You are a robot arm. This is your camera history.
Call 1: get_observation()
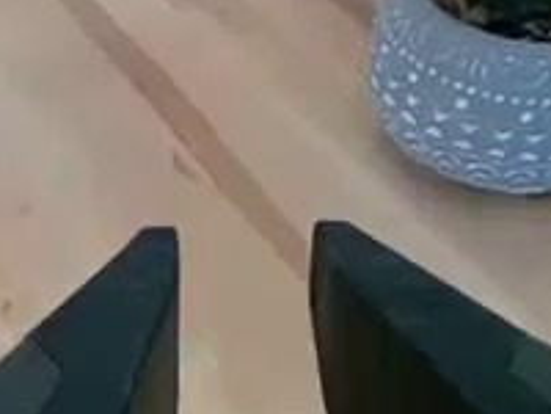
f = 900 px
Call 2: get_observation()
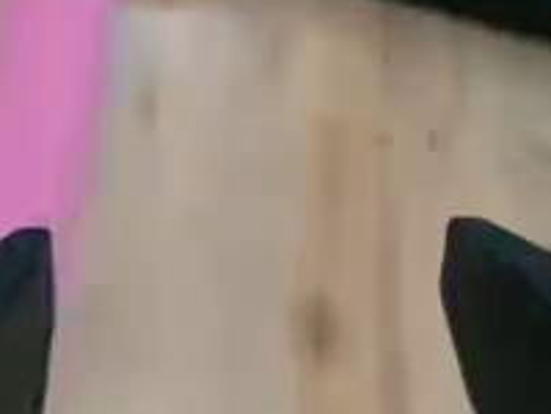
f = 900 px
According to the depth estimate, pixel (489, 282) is 9.5 centimeters from the camera.
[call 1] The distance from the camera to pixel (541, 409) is 6.7 centimeters.
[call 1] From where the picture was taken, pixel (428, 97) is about 29.7 centimeters away.
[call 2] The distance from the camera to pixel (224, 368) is 25.6 centimeters.
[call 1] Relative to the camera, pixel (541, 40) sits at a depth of 28.5 centimeters.
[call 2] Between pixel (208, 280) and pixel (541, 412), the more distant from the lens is pixel (208, 280).
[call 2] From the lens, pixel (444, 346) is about 28.9 centimeters away.
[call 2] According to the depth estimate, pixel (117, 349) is 24.6 centimeters from the camera.
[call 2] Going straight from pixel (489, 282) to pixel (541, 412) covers 1.4 centimeters.
